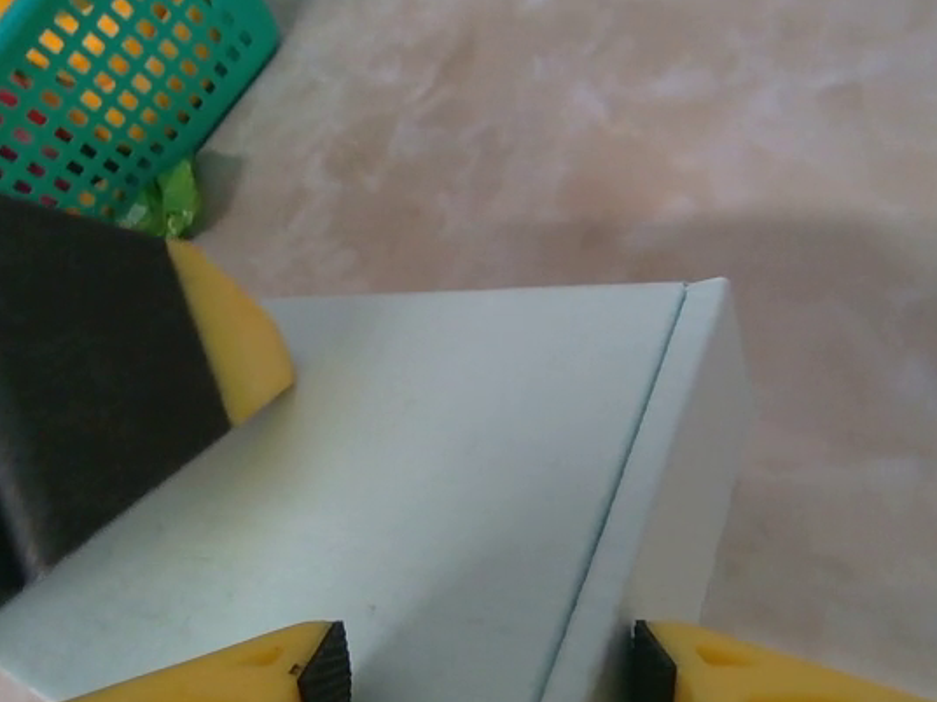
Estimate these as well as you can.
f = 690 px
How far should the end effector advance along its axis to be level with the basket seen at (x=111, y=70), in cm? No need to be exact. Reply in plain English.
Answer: Depth-wise, along the approach, the basket seen at (x=111, y=70) lies in front of the fingers by 28 cm.
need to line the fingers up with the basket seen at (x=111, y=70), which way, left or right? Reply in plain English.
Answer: Aligning the TCP with the basket seen at (x=111, y=70) requires a shift to the left.
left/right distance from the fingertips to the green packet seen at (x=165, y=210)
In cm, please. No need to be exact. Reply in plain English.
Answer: The lateral offset of the green packet seen at (x=165, y=210) from the gripper fingertips is 16 cm to the left.
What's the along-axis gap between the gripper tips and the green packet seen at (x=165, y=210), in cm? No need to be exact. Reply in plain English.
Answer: The approach depth from the fingertips to the green packet seen at (x=165, y=210) is about 28 cm.
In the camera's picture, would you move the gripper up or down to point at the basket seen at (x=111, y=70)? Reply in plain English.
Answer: In the camera picture, the jaws need to travel toward the basket seen at (x=111, y=70) by going up.
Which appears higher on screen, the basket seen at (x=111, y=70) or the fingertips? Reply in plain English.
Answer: In the shot, the basket seen at (x=111, y=70) appears higher than the fingertips.
